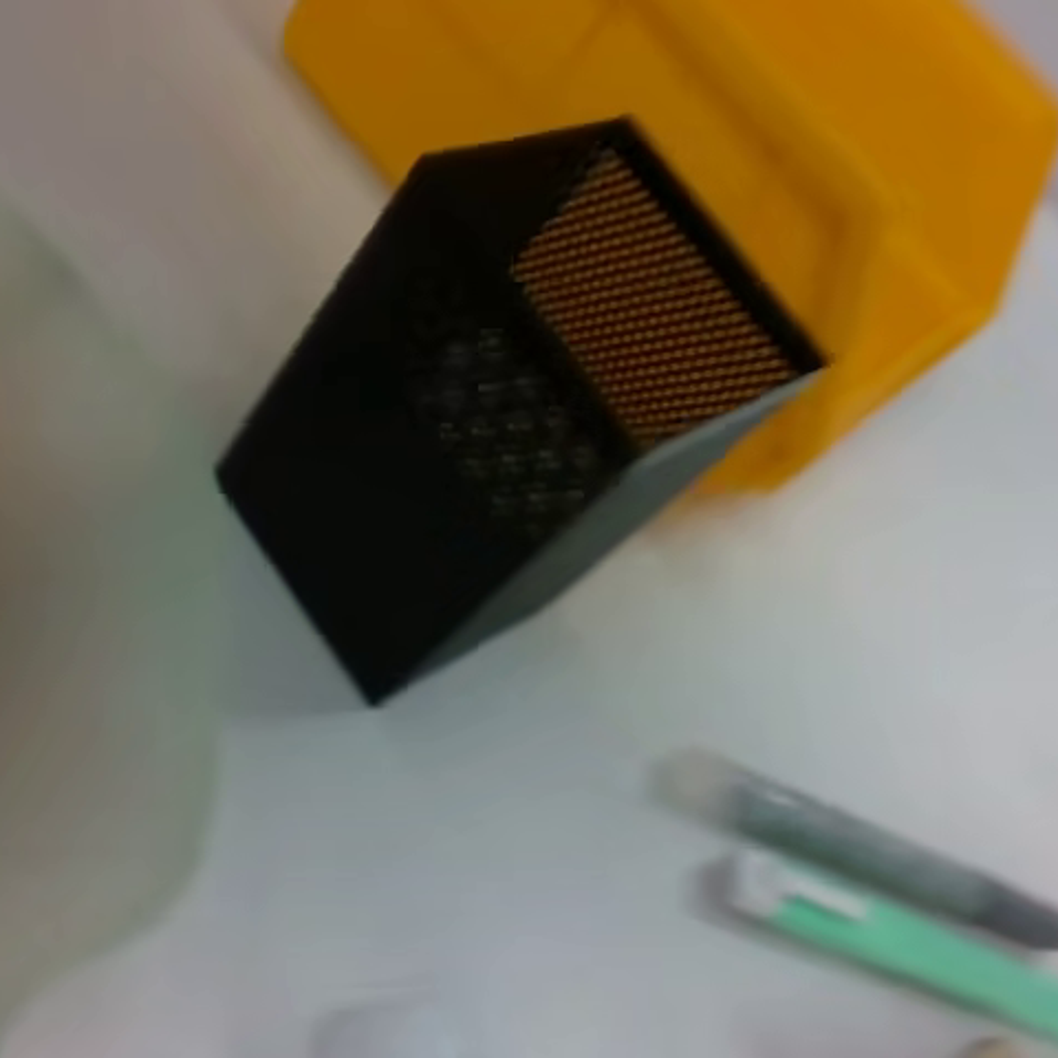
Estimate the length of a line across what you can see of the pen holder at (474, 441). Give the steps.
Real size ≈ 12.9 cm
Edge pixels: (268, 561), (699, 203)
Size in the image = √((699 - 268)² + (561 - 203)²) = 560 px
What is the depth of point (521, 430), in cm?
26.1
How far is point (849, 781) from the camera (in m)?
0.394
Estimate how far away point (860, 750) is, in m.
0.403
